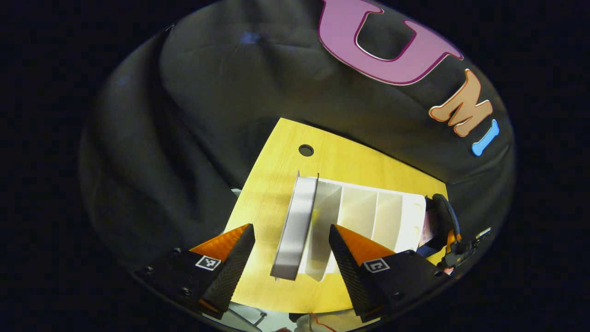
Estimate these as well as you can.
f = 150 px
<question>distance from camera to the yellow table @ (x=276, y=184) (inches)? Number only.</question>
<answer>17.0</answer>
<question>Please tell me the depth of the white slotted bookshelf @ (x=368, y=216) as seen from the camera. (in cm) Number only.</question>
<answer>27.3</answer>
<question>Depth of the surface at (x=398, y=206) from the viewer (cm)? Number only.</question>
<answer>27.9</answer>
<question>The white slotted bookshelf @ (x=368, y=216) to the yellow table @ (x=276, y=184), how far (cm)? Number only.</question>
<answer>27.3</answer>
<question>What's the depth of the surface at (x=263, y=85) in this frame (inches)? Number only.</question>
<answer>15.0</answer>
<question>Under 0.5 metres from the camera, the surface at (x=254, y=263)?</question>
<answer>Yes.</answer>
